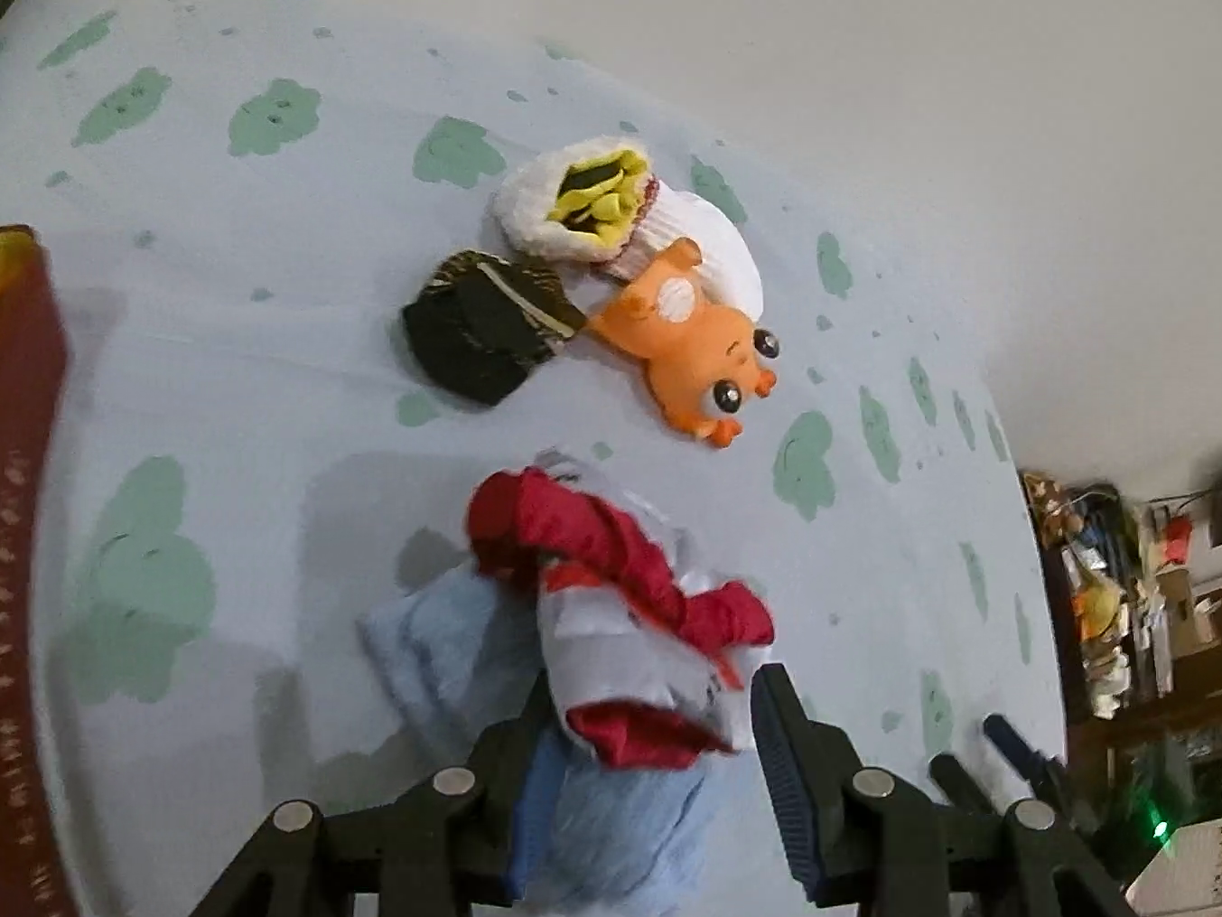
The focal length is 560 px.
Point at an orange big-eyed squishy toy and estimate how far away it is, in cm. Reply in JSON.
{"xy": [699, 350], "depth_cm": 20.7}
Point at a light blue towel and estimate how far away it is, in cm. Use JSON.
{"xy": [453, 651], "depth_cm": 12.5}
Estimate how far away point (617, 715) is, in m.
0.10
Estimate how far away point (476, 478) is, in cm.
16.9
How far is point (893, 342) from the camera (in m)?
0.43
